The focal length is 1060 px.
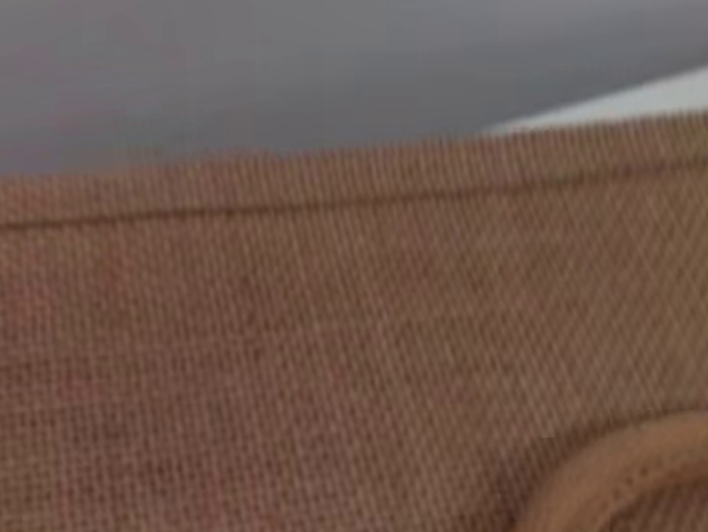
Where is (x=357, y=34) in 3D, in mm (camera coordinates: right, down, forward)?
(1, -52, 239)

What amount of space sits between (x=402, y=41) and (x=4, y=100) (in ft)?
0.296

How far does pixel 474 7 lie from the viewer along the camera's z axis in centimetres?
24.4

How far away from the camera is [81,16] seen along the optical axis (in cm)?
21.1

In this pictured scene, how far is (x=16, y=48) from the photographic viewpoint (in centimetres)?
21.2

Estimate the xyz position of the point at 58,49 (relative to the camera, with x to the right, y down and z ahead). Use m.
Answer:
(-0.061, -0.045, 0.216)

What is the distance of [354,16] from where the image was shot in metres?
0.235

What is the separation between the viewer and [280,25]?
230 mm

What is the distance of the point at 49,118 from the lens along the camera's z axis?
22.9cm

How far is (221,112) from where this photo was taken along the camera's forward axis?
0.802 feet

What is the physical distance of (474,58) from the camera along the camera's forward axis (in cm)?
25.7

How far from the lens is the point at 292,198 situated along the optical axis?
0.719ft

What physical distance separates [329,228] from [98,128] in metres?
0.060

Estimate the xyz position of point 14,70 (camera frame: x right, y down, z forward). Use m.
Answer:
(-0.070, -0.041, 0.217)
